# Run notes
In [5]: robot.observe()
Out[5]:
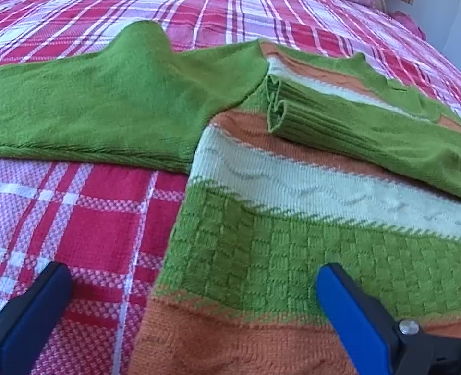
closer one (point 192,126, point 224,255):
point 224,255
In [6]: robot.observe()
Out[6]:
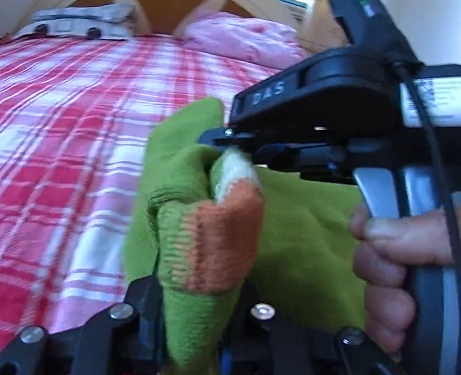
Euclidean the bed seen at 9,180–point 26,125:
135 millimeters
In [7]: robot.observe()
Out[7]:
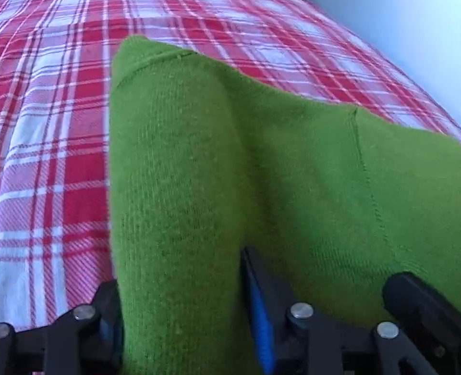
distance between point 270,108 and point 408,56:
1642 millimeters
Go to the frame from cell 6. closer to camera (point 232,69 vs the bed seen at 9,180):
the bed seen at 9,180
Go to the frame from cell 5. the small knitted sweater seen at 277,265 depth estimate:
118 millimeters
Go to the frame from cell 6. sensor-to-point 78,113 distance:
388 millimeters
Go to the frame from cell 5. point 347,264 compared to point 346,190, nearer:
point 347,264
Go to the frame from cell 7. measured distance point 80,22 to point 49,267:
431 millimeters
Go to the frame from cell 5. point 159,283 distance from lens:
99 millimeters
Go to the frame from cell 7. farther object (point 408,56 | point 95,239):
point 408,56
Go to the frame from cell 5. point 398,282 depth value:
117 millimeters
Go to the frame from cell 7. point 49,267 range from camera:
147 millimeters
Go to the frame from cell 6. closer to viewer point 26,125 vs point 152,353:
point 152,353
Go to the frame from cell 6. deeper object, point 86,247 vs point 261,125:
point 86,247
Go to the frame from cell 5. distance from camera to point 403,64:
418 millimeters
